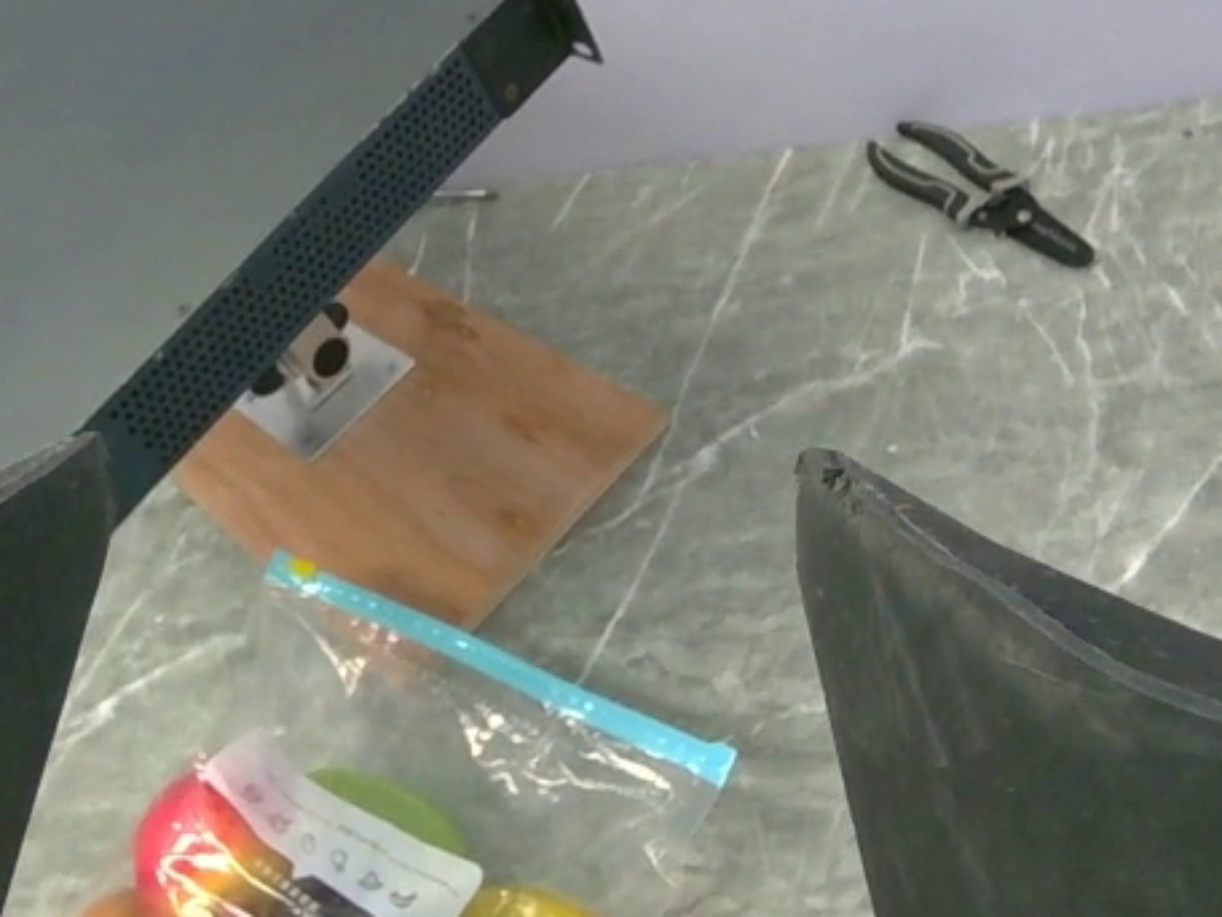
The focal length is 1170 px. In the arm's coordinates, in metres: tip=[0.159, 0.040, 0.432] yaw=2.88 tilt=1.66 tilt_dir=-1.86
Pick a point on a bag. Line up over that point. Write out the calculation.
Bag: at (438, 862)
Where the gripper would land: below the image
Error right in the image ≈ -0.134 m
Error up in the image ≈ 0.087 m
Image right, in the arm's axes = (cos(yaw), sin(yaw)) = (cos(2.88), sin(2.88)) = (-0.966, 0.259)
Image up, in the arm's axes = (-sin(yaw), cos(yaw)) = (-0.259, -0.966)
Move = error right * image right + error up * image up = -0.134 * (-0.966, 0.259) + 0.087 * (-0.259, -0.966) = (0.107, -0.119) m
Target = tip + move = (0.159, 0.040) + (0.107, -0.119) = (0.266, -0.079) m
Distance to move = sqrt(0.107^2 + (-0.119)^2) = 0.160 m
Lined up already (within 0.02 m)? 0.160 >= 0.02, so no
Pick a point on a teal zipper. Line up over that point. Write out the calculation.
Teal zipper: at (698, 754)
Where the gripper would land: below the image
Error right in the image ≈ -0.036 m
Error up in the image ≈ 0.150 m
Image right, in the arm's axes = (cos(yaw), sin(yaw)) = (cos(2.88), sin(2.88)) = (-0.966, 0.259)
Image up, in the arm's axes = (-sin(yaw), cos(yaw)) = (-0.259, -0.966)
Move = error right * image right + error up * image up = -0.036 * (-0.966, 0.259) + 0.150 * (-0.259, -0.966) = (-0.004, -0.154) m
Target = tip + move = (0.159, 0.040) + (-0.004, -0.154) = (0.155, -0.114) m
Distance to move = sqrt((-0.004)^2 + (-0.154)^2) = 0.154 m
Lined up already (within 0.02 m)? 0.154 >= 0.02, so no
